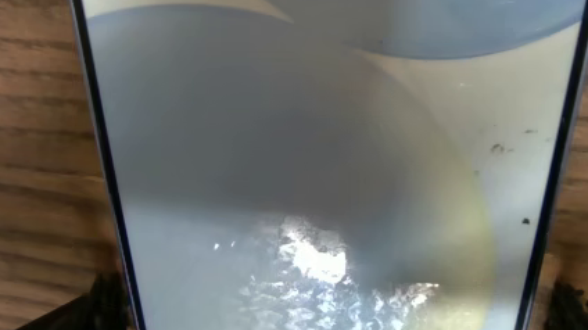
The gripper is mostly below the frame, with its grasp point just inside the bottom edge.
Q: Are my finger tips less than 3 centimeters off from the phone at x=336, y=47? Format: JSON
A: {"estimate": false}
